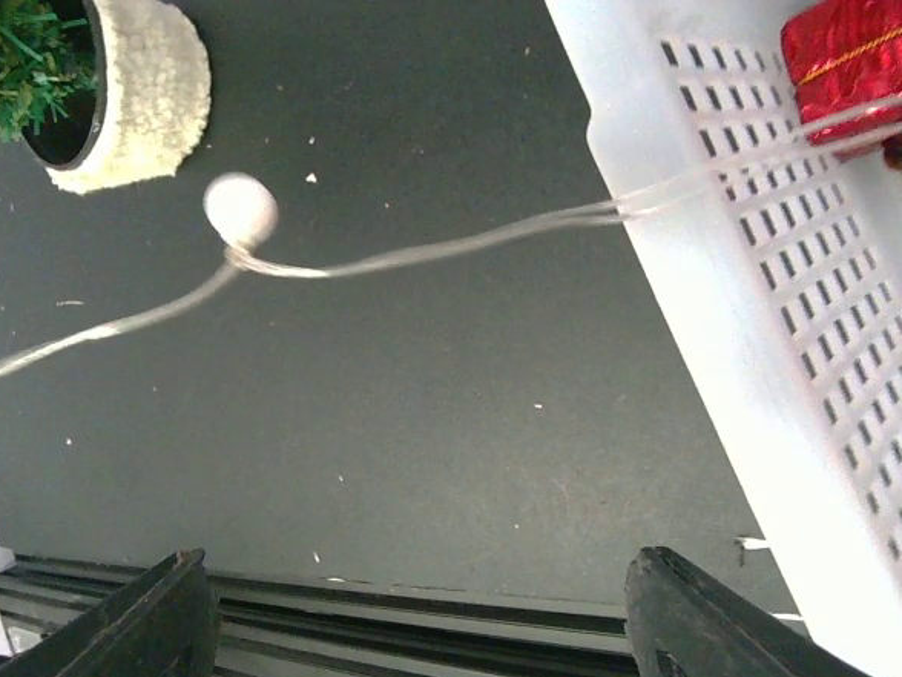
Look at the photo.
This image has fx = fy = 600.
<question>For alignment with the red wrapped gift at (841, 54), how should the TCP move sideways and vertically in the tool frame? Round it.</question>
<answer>0.10 m to the right, then 0.08 m up</answer>
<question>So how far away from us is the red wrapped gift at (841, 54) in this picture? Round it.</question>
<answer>0.14 m</answer>
